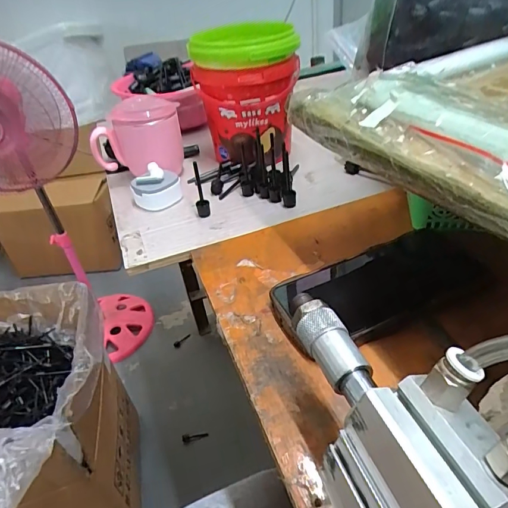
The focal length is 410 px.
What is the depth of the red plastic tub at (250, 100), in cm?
52.5
